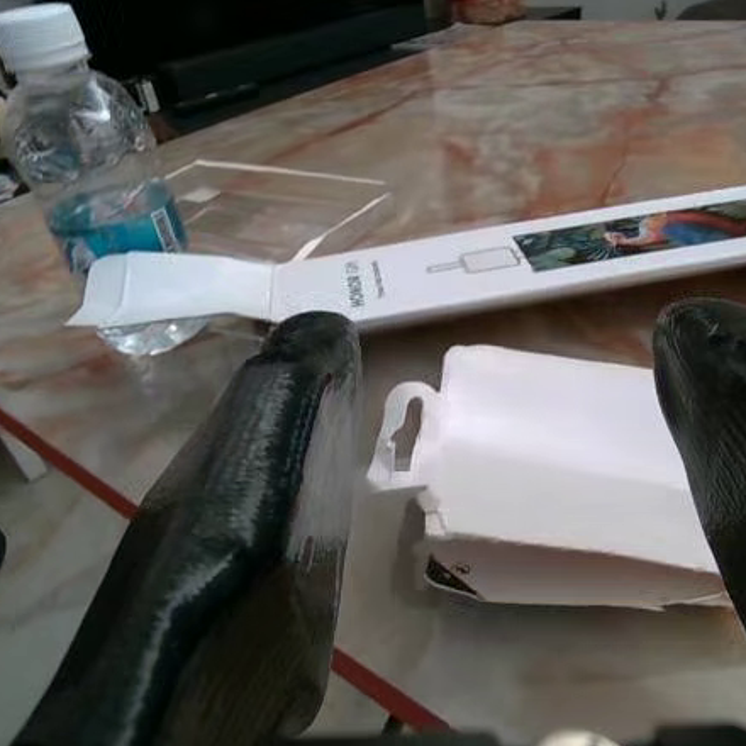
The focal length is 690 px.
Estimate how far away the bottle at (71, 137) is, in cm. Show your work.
Physical size ~ 4.9 cm
Endpoints: (10, 159), (142, 114)
Apparent size = sqrt((142 - 10)**2 + (159 - 114)**2) = 139 px
Depth = focal length * physical size / apparent size = 690 * 4.9 / 139 = 24.3 cm
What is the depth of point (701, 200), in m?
0.30
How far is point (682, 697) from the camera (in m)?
0.14
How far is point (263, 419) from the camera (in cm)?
6.6
